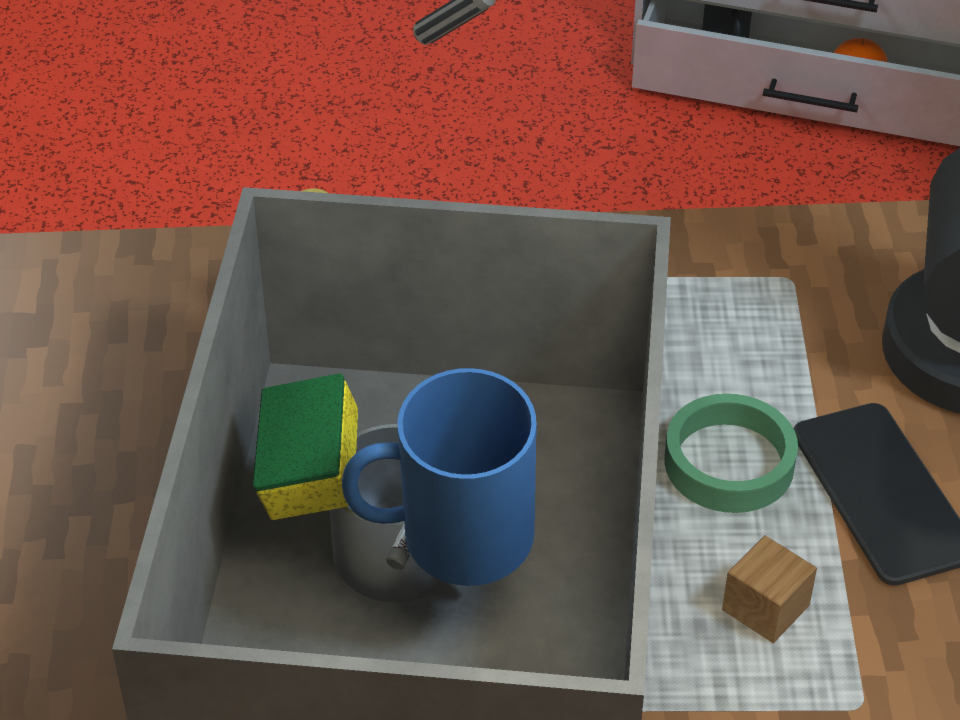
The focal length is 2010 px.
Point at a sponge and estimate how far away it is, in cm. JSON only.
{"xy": [304, 445], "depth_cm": 131.1}
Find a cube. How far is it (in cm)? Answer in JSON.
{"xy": [769, 588], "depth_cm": 132.7}
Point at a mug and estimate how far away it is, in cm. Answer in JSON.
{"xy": [460, 508], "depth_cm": 120.0}
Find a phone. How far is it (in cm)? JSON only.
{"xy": [882, 492], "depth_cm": 143.1}
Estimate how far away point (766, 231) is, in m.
1.637
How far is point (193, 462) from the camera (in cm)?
127.5
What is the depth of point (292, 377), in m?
1.516
